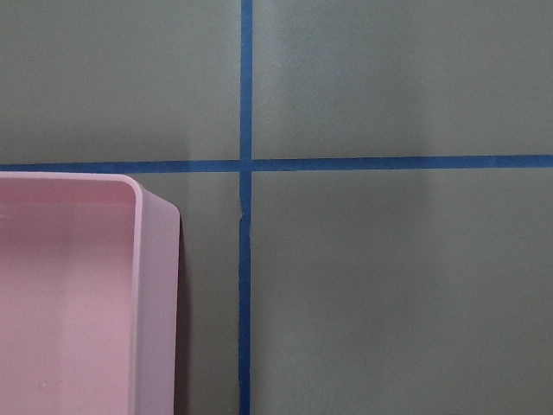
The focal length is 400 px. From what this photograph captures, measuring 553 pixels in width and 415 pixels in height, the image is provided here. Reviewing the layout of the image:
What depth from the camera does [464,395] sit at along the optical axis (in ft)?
1.055

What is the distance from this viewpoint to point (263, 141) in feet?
1.131

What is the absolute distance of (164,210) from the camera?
292 millimetres

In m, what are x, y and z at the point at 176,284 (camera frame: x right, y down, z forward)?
(-0.085, 0.066, 0.335)

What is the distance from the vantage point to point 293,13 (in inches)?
13.78

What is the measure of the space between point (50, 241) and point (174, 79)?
0.178 metres

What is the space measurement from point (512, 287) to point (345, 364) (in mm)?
150

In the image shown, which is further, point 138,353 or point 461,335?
point 461,335

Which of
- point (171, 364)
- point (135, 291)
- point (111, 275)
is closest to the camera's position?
point (135, 291)

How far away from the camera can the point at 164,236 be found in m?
0.295

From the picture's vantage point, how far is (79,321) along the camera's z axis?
34.1cm

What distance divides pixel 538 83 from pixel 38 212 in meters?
0.442

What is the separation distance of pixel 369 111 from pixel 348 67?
0.137 ft

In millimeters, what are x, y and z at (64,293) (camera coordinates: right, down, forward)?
(-184, 75, 344)

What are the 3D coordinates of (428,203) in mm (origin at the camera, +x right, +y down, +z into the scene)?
(125, -2, 333)

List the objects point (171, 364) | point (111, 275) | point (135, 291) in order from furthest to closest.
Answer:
point (111, 275), point (171, 364), point (135, 291)

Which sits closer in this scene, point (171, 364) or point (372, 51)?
point (171, 364)

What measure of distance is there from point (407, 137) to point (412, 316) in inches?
5.89

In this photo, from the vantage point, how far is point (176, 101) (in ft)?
1.153

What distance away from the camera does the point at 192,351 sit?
0.337 m

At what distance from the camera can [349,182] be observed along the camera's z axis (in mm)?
338

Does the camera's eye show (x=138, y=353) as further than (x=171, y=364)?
No

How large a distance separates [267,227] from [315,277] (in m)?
0.058
